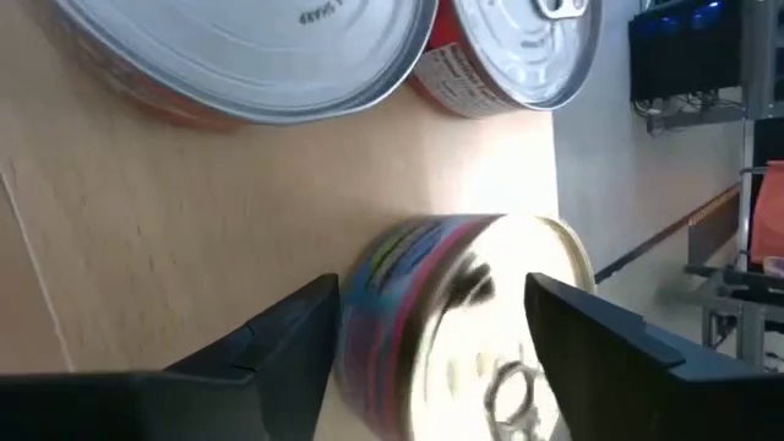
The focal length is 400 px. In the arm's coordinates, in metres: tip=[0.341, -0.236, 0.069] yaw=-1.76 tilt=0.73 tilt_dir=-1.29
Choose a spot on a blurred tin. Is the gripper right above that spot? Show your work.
Blurred tin: at (459, 312)
Where the gripper would land: (438, 289)
Gap right in the image ~ -0.002 m
Gap up in the image ~ -0.004 m
Image right, in the arm's axes = (cos(yaw), sin(yaw)) = (cos(-1.76), sin(-1.76)) = (-0.188, -0.982)
Image up, in the arm's axes = (-sin(yaw), cos(yaw)) = (0.982, -0.188)
Move = gap right * image right + gap up * image up = -0.002 * (-0.188, -0.982) + (-0.004) * (0.982, -0.188) = (-0.004, 0.003) m
New position = tip + move = (0.341, -0.236) + (-0.004, 0.003) = (0.337, -0.233) m
Distance to move = sqrt((-0.004)**2 + 0.003**2) = 0.005 m
Lined up (within 0.02 m)? 0.005 < 0.02, so yes
